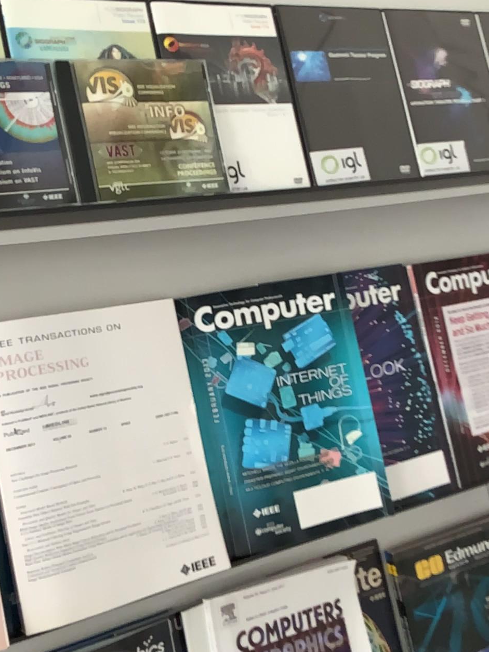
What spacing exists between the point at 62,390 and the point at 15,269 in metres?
0.13

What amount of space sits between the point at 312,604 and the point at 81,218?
594mm

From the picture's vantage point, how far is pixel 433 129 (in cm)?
88

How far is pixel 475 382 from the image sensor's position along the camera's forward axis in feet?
3.42

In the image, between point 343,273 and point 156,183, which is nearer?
point 156,183

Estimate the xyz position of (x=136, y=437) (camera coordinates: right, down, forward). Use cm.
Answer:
(-10, 11, 80)

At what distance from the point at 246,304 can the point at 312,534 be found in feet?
0.85

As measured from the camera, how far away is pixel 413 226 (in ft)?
3.45

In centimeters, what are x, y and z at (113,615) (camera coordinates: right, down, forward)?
(-15, 32, 93)

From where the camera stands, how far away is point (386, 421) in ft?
3.15

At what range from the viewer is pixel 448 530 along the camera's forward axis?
1170 mm

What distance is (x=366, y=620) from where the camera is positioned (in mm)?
1102

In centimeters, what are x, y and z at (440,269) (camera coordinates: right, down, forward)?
(25, -7, 105)

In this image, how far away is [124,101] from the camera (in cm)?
70

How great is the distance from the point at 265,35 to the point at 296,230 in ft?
0.80

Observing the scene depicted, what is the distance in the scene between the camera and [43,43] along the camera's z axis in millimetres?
678

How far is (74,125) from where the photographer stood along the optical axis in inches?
26.6

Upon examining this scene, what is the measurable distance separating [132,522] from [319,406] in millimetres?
244

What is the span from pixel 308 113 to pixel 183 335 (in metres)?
0.26
